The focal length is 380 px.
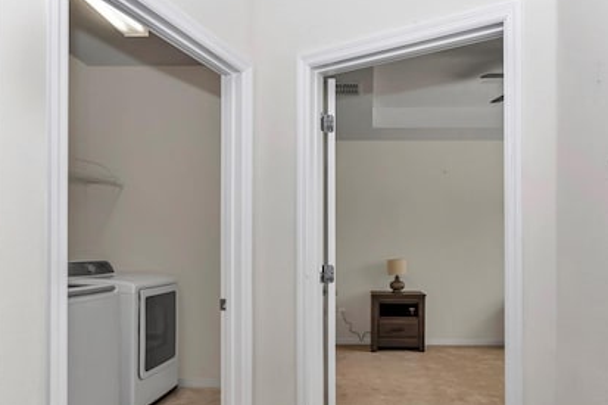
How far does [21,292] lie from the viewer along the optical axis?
1.14m

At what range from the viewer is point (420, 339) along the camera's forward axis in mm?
4267

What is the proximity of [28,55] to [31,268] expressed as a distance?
57cm

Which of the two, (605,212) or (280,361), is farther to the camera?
(280,361)

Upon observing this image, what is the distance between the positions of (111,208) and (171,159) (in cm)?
68

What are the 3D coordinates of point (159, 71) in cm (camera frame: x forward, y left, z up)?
(370, 117, 108)

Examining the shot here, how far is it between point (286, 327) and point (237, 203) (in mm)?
649

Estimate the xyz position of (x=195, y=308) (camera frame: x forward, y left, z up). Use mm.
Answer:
(3452, 906, -936)

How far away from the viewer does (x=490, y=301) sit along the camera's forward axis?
14.6 ft

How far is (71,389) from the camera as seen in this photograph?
2.13 meters

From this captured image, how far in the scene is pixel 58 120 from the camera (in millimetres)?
1271

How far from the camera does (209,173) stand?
3555mm

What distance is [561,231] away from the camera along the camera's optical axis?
121cm

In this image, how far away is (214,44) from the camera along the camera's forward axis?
1894 millimetres

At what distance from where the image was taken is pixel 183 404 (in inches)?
119

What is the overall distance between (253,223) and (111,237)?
219 centimetres

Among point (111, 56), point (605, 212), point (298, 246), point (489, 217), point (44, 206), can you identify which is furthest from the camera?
point (489, 217)

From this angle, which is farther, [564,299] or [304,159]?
[304,159]

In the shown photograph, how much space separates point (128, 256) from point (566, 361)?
3.45 metres

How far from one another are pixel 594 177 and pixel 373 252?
3.93 meters

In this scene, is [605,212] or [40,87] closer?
[605,212]

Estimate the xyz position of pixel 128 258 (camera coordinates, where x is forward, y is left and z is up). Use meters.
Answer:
(3.64, 1.48, -0.52)

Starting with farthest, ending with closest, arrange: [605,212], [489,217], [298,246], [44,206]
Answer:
[489,217] > [298,246] > [44,206] > [605,212]
